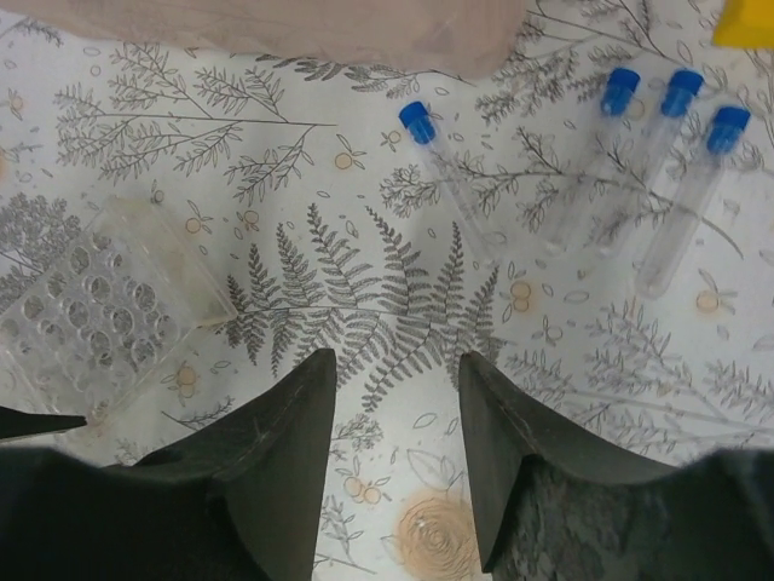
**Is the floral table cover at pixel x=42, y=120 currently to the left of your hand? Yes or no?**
yes

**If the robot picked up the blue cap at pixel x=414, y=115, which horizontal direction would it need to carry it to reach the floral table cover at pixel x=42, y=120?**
left

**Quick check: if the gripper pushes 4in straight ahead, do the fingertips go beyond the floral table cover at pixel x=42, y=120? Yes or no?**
no

